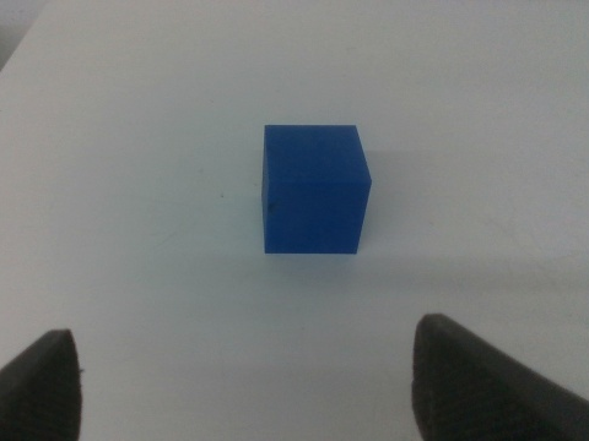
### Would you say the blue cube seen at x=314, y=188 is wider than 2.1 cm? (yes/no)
yes

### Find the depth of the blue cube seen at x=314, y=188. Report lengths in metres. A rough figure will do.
0.26

